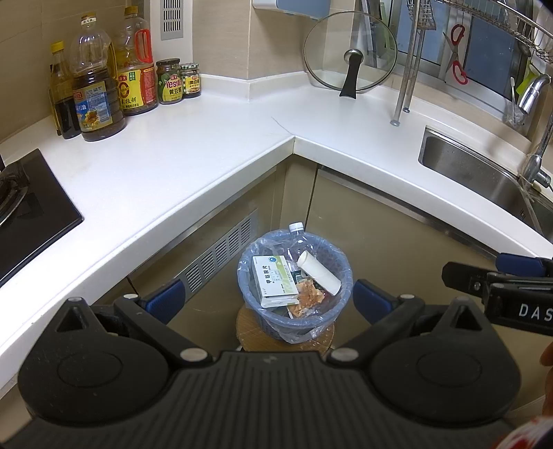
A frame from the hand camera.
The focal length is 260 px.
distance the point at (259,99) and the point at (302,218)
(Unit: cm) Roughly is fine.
34 centimeters
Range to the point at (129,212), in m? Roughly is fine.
0.28 meters
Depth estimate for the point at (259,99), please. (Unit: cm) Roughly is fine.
65 centimeters
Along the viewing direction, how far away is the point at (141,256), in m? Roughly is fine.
0.27 meters
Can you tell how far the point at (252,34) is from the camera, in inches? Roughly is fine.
21 inches
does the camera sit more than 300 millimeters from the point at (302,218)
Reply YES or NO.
YES
